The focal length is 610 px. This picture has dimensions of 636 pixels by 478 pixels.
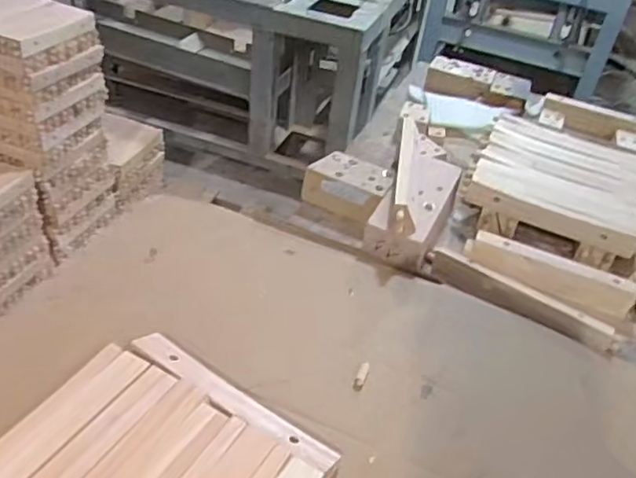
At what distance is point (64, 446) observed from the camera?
55.1 cm

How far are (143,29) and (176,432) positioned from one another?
6.847 feet

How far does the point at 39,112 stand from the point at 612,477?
51.90 inches

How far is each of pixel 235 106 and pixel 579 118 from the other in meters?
1.524

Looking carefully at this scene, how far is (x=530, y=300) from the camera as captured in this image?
796 millimetres

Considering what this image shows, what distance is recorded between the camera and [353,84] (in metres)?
1.979

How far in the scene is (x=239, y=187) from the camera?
2.382 meters

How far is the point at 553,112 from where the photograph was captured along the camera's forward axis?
125.2 centimetres

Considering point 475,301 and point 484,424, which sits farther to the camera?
point 475,301

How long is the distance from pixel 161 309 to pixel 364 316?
256mm

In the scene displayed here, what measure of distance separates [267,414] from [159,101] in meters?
2.285

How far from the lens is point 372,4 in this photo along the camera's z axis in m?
1.961

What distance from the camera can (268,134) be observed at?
2.180m

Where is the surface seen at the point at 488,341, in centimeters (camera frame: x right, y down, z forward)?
(20.7, 12.4, 73.4)

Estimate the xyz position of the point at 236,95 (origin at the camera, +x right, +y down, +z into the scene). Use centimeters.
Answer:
(-30.7, -54.1, 228.8)

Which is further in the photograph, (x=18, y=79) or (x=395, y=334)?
(x=18, y=79)

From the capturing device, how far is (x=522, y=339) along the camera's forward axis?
0.738 meters

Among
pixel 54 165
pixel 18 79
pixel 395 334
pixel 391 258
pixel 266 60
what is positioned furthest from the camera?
pixel 266 60

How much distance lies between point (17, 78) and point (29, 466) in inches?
40.83

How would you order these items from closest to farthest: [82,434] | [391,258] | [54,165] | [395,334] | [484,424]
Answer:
1. [82,434]
2. [484,424]
3. [395,334]
4. [391,258]
5. [54,165]

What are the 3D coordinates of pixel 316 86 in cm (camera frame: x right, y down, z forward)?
(-0.8, -59.0, 234.9)

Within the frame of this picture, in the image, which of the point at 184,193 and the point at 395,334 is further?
the point at 184,193

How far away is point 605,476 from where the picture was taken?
63.8cm
